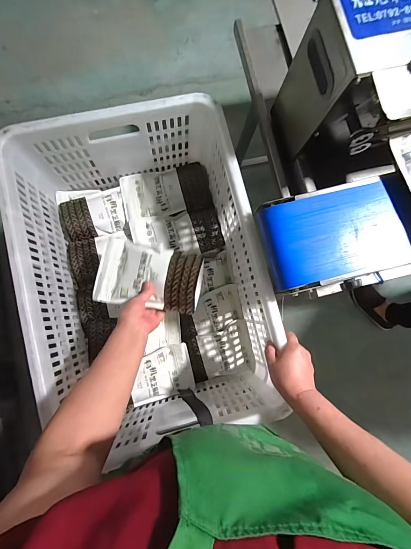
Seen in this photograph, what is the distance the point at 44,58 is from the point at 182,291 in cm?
123.0

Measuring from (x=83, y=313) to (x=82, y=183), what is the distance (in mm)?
321

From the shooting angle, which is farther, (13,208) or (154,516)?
(13,208)

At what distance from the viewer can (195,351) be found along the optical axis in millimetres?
722

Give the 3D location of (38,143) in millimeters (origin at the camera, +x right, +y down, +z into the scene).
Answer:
(-313, -245, 548)

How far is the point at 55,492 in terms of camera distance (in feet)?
0.86

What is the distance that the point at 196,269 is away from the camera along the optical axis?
57.1 centimetres

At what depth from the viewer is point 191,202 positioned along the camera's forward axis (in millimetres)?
733

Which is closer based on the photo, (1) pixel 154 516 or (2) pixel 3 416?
(1) pixel 154 516

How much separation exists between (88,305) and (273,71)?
684 mm

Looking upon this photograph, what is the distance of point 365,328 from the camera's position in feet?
4.09

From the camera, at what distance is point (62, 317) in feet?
2.01

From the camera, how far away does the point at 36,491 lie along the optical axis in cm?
25.6

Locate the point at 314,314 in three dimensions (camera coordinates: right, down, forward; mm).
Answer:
(486, 178, 1309)

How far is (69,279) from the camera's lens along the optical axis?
0.69 metres

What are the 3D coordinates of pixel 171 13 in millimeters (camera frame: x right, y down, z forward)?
(-154, -1169, 1318)

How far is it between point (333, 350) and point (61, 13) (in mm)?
1974

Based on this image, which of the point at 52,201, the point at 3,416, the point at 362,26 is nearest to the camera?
the point at 362,26

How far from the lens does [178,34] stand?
132.1 cm

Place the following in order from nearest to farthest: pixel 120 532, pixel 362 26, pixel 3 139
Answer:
1. pixel 120 532
2. pixel 362 26
3. pixel 3 139

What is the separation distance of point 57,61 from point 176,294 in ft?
3.99

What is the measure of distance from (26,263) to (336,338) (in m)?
1.22

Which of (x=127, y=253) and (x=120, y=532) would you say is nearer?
(x=120, y=532)
